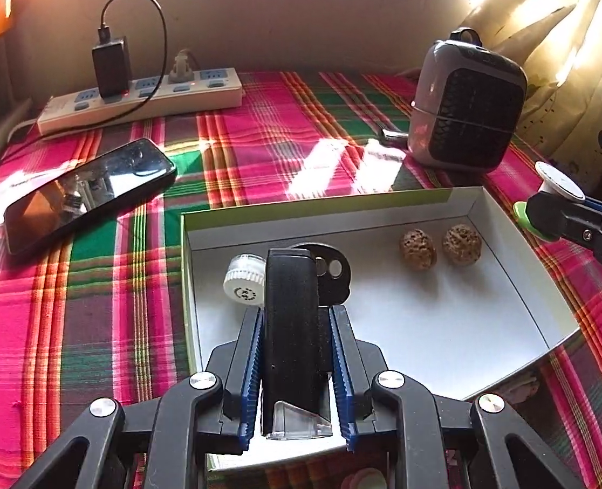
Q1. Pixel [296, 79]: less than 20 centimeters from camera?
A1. nope

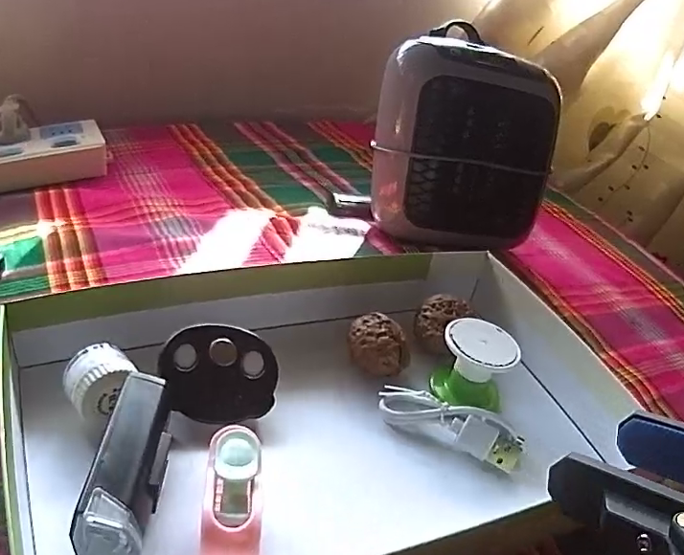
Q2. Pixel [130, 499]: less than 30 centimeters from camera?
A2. yep

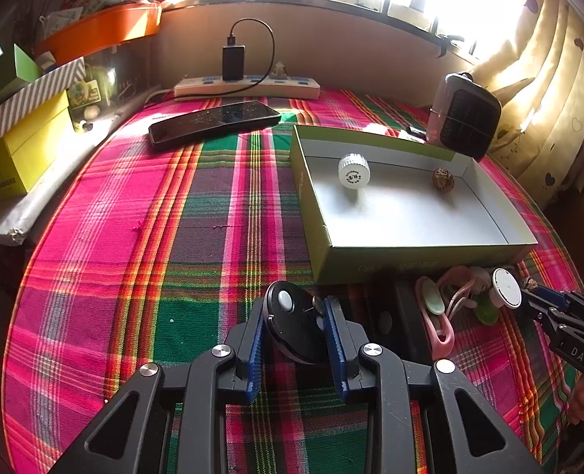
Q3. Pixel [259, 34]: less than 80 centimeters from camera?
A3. yep

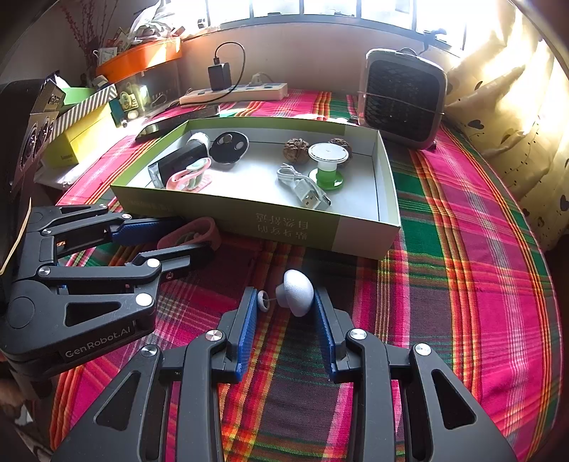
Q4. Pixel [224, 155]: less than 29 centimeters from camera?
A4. yep

